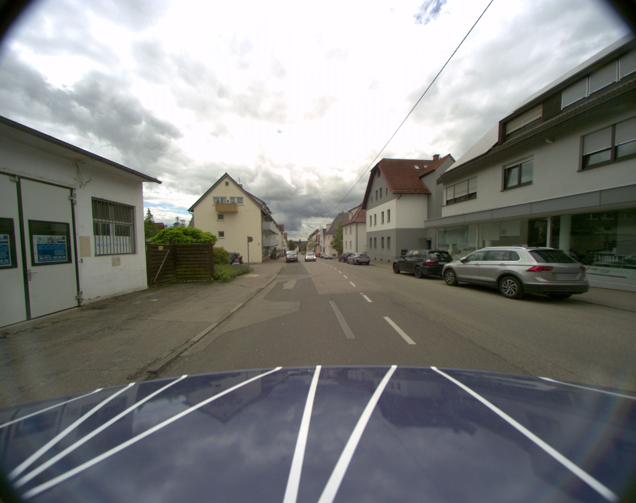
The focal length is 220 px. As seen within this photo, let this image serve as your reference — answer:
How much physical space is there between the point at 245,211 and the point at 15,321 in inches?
1242

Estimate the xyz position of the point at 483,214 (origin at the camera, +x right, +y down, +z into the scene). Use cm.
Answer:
(898, -215, 1223)

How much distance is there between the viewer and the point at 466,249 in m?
15.6

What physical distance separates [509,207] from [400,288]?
6903 millimetres

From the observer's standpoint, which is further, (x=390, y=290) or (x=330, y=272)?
(x=330, y=272)

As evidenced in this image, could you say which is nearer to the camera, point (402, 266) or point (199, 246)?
point (199, 246)

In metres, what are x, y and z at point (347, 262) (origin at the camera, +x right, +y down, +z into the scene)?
(3.81, 1.20, 29.92)

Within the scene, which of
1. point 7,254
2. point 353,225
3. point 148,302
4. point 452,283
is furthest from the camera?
point 353,225

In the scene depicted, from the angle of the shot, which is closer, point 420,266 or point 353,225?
point 420,266

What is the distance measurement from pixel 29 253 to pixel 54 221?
982 mm

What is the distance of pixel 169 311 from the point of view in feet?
21.2

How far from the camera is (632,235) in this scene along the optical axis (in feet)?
25.1

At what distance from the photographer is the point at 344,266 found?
2326cm

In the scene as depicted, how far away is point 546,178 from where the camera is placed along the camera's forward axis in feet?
33.8

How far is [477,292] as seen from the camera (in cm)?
872

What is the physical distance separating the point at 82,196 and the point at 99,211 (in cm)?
77

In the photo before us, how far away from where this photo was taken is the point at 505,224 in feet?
41.4

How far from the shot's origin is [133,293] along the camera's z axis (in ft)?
27.1

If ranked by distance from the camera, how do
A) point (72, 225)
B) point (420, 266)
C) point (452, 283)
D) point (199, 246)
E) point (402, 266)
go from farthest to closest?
point (402, 266) → point (420, 266) → point (199, 246) → point (452, 283) → point (72, 225)

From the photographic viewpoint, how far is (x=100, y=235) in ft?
27.6

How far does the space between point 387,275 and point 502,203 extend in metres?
7.51

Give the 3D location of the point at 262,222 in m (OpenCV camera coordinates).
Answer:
(-8.99, -5.03, 35.52)

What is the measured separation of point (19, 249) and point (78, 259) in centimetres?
144
